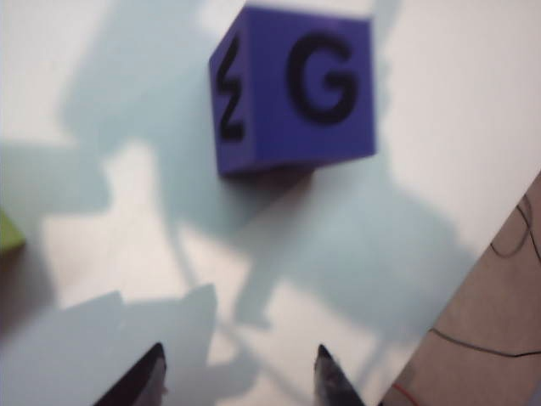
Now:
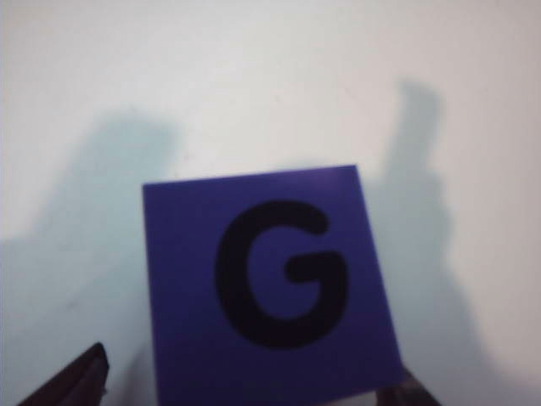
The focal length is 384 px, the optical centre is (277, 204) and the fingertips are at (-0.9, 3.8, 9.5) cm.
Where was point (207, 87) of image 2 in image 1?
out of view
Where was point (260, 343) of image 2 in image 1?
[308, 118]
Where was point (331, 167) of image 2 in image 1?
[354, 22]
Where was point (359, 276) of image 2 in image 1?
[364, 91]
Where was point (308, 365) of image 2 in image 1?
[330, 136]
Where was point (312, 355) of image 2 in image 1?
[333, 131]
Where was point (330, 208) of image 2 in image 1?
[352, 46]
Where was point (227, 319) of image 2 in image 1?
[291, 101]
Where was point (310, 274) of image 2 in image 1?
[338, 83]
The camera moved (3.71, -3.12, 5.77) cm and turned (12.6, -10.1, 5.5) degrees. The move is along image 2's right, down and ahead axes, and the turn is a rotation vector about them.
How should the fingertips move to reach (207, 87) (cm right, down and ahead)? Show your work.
Match in image 1: out of view, so can't triangulate
Depth by eye: about 14.7 cm
Right of the camera = (x - centre x) * depth / focal length = (207 - 277) * 14.7 / 384 = -2.7 cm
Down from the camera = (y - centre y) * depth / focal length = (87 - 204) * 14.7 / 384 = -4.5 cm
Offset = (right, down, depth) - fingertips = (-2.7, -4.5, 14.7) - (-0.9, 3.8, 9.5) = (-1.8, -8.3, 5.2) cm
Is that point where the fingertips would close? no
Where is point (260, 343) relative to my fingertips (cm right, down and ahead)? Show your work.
Match in image 1: (308, 118)
Lens distortion: small
Without the rotation = (308, 118) rotated by (-12.6, 10.1, -5.5) degrees = (372, 197)
Parallax in y = 197 - 343 = -146 px
Pixels from centre = 197 - 204 = -7 px
Depth = (focal length * move down - pixels from centre * move ahead) / parallax = (384 * (-3.12) - (-7) * 5.77) / (-146) = (-1198.08 - (-40.39)) / (-146) = -1157.69 / (-146) = 7.9 cm
Right of the camera = (x - centre x) * depth / focal length = (260 - 277) * 7.9 / 384 = -0.3 cm
Down from the camera = (y - centre y) * depth / focal length = (343 - 204) * 7.9 / 384 = 2.9 cm
Offset = (right, down, depth) - fingertips = (-0.3, 2.9, 7.9) - (-0.9, 3.8, 9.5) = (0.6, -0.9, -1.6) cm
Is that point where the fingertips would close? maybe
